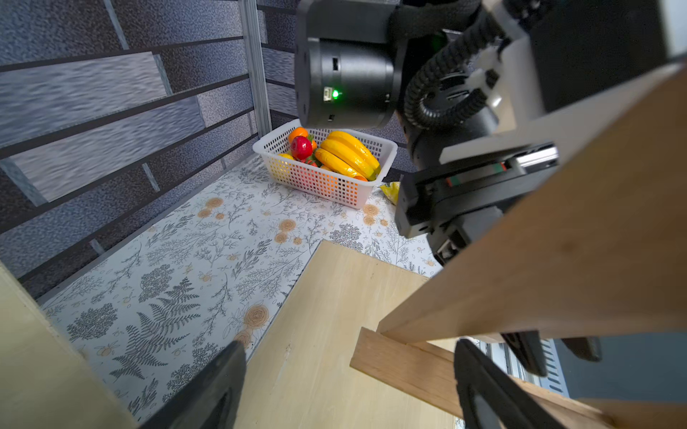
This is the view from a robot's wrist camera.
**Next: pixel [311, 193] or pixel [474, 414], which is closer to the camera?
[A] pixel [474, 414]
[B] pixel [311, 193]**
[A] pixel [474, 414]

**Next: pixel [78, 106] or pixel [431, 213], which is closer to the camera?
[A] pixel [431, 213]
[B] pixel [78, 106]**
[A] pixel [431, 213]

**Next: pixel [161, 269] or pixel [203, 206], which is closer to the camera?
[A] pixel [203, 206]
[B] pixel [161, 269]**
[B] pixel [161, 269]

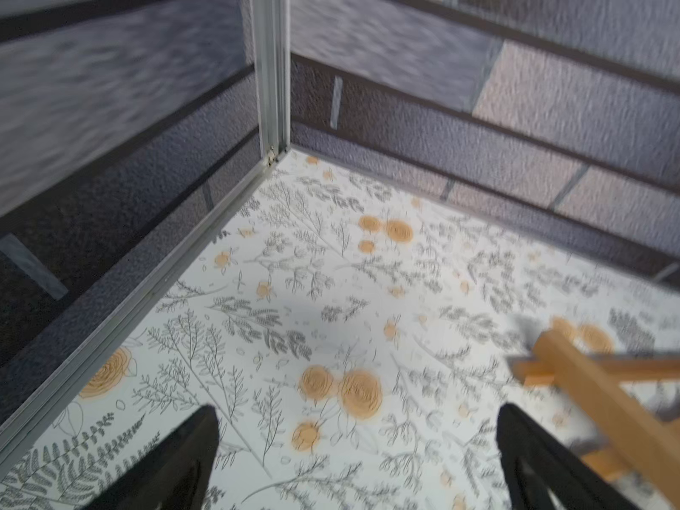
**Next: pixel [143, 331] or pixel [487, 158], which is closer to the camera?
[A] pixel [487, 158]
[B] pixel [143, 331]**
[B] pixel [143, 331]

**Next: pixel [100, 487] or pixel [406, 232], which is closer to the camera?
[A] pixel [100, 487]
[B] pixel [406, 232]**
[A] pixel [100, 487]

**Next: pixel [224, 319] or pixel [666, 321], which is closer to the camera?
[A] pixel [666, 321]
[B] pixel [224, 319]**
[B] pixel [224, 319]

